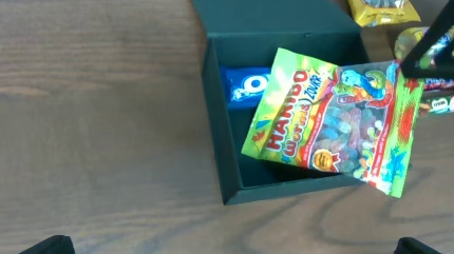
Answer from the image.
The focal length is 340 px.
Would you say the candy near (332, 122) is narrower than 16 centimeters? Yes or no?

Yes

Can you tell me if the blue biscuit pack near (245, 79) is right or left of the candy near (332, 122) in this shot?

Left

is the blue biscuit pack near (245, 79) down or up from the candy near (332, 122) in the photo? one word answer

Up

